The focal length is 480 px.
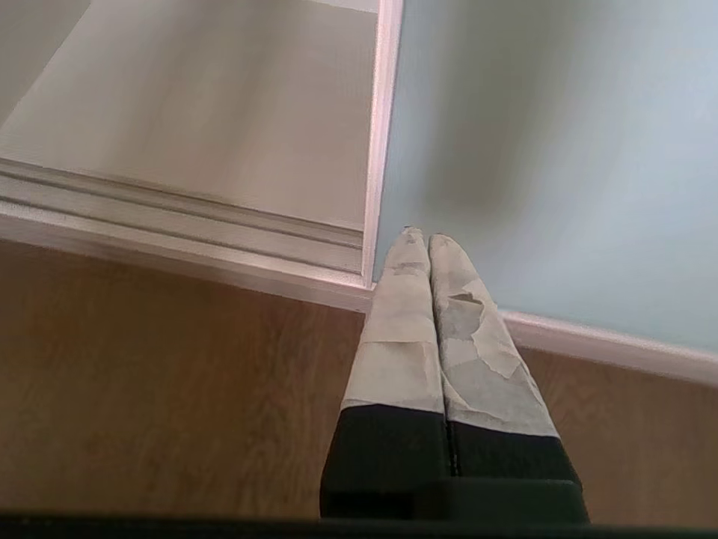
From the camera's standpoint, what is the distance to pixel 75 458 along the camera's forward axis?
0.677 meters

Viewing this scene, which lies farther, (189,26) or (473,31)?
(189,26)

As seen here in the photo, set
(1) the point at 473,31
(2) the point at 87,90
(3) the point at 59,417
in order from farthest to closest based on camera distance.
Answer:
(2) the point at 87,90 → (3) the point at 59,417 → (1) the point at 473,31

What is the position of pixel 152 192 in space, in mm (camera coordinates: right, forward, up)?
(-326, 776, 122)

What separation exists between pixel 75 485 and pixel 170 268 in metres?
0.330

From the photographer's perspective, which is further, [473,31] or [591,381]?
[591,381]

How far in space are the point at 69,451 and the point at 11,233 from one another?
36.9 cm

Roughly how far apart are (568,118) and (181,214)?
1.953 feet

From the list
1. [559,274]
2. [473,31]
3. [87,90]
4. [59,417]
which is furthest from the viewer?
[87,90]

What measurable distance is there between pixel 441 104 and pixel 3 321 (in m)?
0.746

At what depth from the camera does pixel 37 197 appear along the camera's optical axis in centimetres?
77.0

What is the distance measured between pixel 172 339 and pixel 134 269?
143mm

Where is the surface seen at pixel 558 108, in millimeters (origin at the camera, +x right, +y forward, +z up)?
(147, 349, 119)

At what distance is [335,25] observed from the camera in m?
0.940

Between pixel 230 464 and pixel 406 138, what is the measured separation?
0.520 m

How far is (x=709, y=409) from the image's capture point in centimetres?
73.7

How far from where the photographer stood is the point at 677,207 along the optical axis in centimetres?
41.5

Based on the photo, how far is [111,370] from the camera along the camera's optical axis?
73.1 centimetres

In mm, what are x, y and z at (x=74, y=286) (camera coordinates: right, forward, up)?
(-452, 784, -26)

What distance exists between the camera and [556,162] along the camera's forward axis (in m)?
0.399

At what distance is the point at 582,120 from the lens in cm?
35.4

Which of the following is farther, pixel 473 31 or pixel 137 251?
pixel 137 251

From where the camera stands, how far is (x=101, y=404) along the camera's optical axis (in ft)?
2.328
